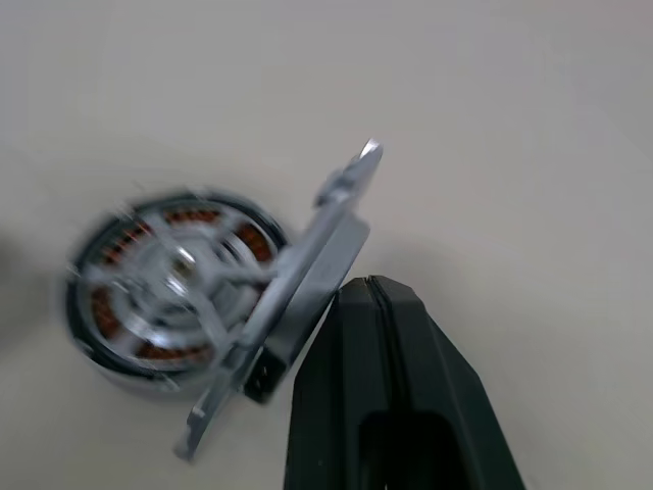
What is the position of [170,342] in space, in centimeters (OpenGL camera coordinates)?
(-5.5, -3.6, -14.6)

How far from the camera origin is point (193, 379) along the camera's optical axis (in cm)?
14.6

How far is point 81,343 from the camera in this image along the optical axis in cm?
14.4

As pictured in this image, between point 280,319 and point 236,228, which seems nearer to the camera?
point 280,319

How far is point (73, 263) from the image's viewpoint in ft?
0.515

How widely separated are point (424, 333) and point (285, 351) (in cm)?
2.9

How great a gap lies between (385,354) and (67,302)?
13.4cm

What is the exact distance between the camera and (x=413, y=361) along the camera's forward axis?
6.4cm

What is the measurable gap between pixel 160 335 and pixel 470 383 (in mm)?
117

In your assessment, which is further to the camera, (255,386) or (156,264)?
(156,264)

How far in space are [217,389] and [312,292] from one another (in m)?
0.029

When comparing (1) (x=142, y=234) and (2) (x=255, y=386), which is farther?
(1) (x=142, y=234)

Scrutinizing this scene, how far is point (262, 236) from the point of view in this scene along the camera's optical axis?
17.2 centimetres

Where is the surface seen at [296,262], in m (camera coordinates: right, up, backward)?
(-0.005, -0.004, -0.088)

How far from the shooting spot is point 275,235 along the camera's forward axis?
175 mm

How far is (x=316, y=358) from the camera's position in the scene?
0.069 metres

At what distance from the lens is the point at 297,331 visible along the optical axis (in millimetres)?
83

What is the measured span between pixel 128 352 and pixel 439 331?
11.8cm

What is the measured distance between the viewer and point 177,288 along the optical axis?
150 mm

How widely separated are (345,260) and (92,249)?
0.380 ft

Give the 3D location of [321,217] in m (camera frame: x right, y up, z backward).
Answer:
(0.000, 0.006, -0.094)
